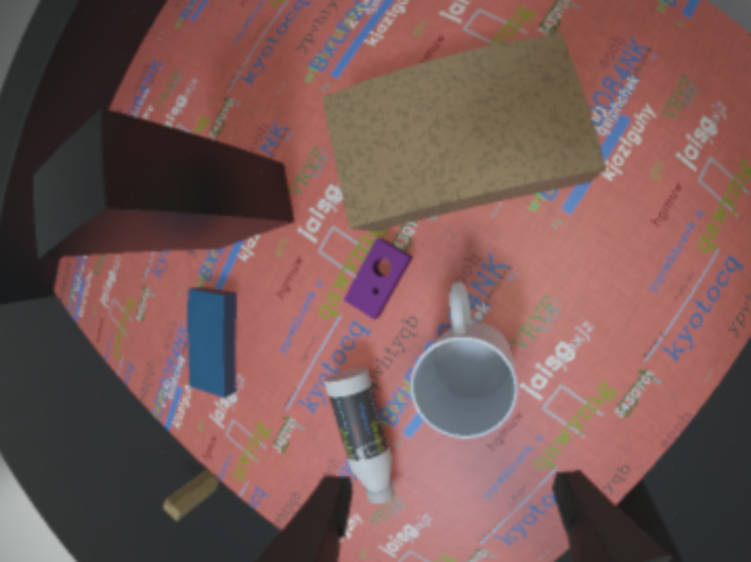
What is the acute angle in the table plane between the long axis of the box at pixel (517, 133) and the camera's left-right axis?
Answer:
approximately 14 degrees
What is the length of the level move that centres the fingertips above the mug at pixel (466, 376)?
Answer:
approximately 1.3in
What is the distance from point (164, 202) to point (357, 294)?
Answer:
approximately 7.8in
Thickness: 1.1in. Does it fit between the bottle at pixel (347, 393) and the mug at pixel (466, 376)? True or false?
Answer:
true
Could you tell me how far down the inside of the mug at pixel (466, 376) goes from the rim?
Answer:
approximately 3.1in
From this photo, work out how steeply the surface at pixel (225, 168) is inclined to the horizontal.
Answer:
approximately 90 degrees
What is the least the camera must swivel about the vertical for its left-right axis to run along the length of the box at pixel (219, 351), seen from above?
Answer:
approximately 84 degrees
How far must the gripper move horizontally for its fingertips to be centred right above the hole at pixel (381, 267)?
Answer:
approximately 4.6in
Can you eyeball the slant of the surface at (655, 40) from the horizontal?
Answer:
approximately 0 degrees
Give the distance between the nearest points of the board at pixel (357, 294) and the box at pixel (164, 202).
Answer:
approximately 3.7in
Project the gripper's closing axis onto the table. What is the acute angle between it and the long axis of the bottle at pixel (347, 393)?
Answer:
approximately 77 degrees
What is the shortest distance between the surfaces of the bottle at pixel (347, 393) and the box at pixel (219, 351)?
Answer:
approximately 5.2in
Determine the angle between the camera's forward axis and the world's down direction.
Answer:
approximately 19 degrees
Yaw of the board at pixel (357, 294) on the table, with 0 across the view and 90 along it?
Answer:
approximately 60 degrees
